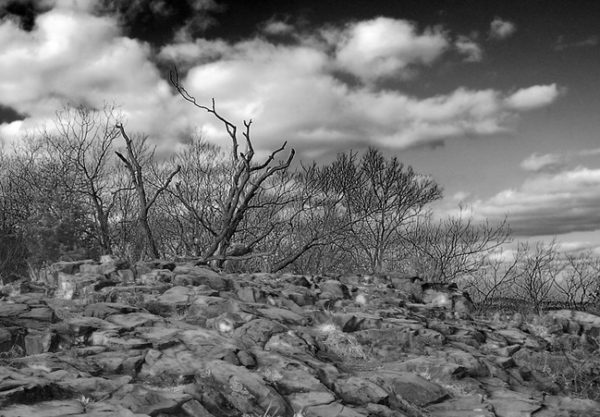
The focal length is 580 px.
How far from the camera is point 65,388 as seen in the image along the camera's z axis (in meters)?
6.58

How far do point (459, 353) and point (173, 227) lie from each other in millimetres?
18725

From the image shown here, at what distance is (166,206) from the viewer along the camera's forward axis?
2871 centimetres

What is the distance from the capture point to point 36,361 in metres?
7.45

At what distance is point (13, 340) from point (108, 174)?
2191 centimetres

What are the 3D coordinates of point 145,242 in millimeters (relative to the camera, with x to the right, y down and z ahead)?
(-6685, 1485, 25775)

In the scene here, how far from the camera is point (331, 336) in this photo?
440 inches

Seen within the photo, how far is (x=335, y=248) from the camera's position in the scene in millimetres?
28996

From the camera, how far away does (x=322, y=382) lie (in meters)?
8.15

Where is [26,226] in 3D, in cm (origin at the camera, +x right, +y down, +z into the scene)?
(-1050, 71, 2302)

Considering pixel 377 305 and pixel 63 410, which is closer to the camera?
pixel 63 410

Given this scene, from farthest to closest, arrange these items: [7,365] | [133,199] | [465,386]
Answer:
[133,199] → [465,386] → [7,365]

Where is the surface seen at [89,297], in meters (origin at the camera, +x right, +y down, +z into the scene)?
(-3.94, 1.66, 11.18)

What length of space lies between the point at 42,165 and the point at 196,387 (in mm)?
26107

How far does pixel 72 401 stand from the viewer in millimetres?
6310

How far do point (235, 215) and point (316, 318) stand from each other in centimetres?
828

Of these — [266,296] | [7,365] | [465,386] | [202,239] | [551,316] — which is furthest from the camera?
[202,239]

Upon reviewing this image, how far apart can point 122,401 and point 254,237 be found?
737 inches

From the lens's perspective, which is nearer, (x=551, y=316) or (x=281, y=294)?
(x=281, y=294)

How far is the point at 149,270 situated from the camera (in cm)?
1343

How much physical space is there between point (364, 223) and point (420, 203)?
327 cm

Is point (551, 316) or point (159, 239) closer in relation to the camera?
point (551, 316)

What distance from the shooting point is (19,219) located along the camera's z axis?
29684 millimetres
